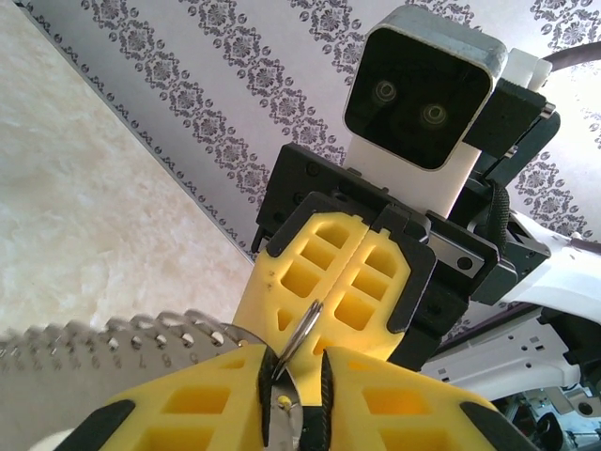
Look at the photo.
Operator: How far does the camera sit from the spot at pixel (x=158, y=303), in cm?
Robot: approximately 42.8 centimeters
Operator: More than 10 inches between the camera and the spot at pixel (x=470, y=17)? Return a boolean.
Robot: true
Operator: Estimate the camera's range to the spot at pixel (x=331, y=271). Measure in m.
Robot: approximately 0.119 meters
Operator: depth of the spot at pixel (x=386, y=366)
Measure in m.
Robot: approximately 0.078 meters
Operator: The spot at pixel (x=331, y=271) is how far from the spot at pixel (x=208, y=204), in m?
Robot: approximately 0.629 meters
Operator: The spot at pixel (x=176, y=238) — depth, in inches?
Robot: approximately 20.7 inches
